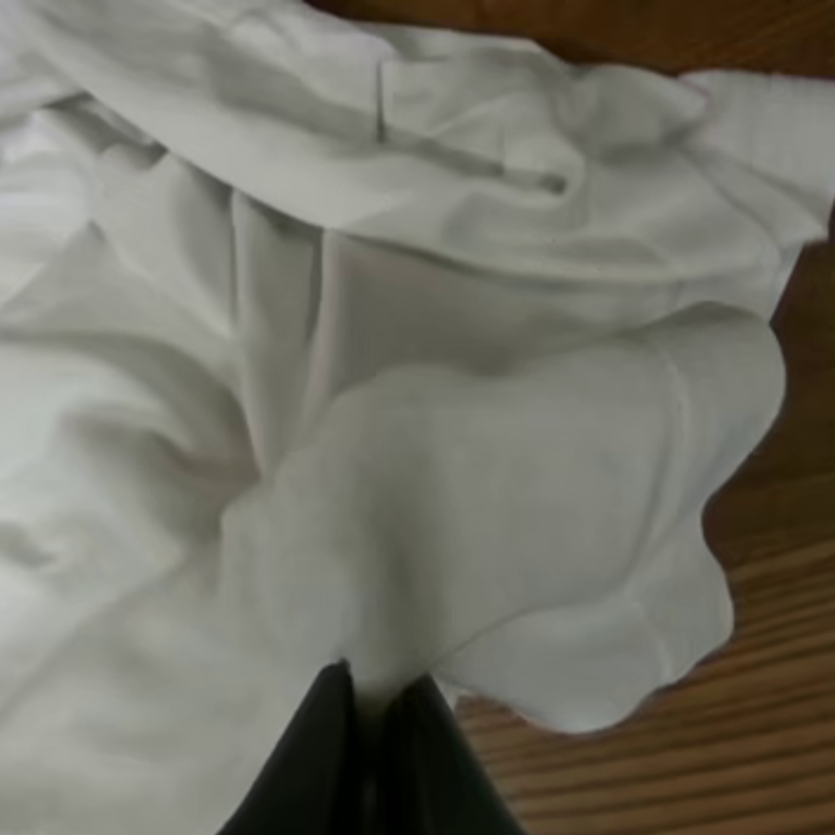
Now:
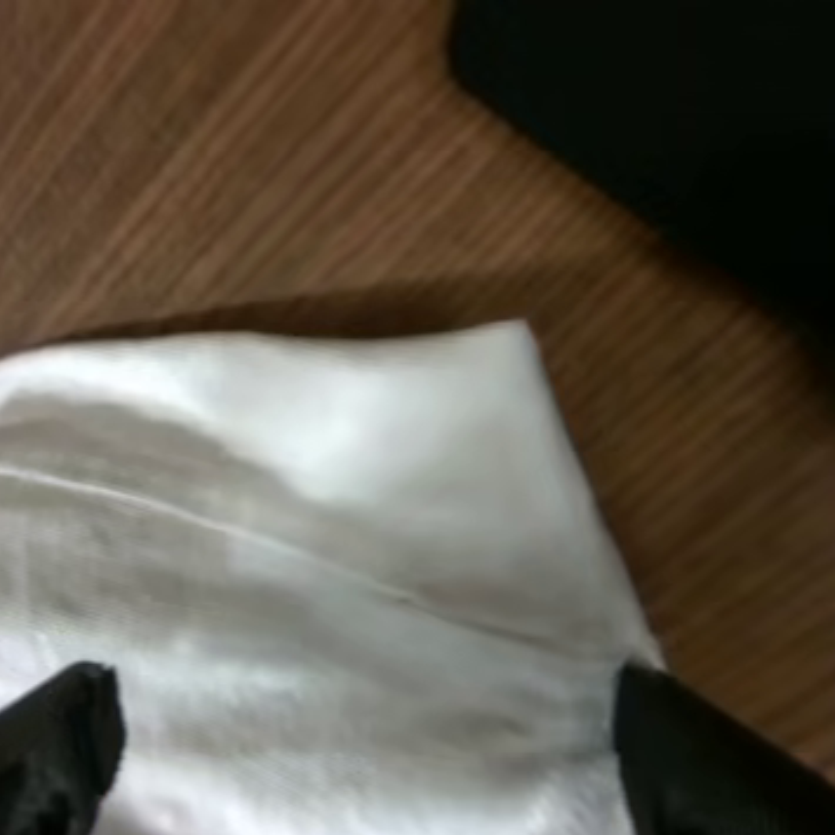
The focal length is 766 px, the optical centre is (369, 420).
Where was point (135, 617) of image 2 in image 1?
out of view
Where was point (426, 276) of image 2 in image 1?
out of view
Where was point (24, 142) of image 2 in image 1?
out of view
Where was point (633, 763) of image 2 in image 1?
on the gripper
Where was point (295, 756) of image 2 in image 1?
out of view
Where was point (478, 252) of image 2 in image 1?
out of view
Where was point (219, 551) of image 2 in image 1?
out of view
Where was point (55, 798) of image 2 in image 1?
on the gripper
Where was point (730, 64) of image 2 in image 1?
out of view
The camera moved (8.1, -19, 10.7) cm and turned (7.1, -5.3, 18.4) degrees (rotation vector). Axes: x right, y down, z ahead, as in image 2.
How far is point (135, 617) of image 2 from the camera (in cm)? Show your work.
In image 1: out of view, so can't triangulate
Estimated depth ≈ 11.9 cm
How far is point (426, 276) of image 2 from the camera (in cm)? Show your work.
In image 1: out of view, so can't triangulate
Estimated depth ≈ 10.5 cm
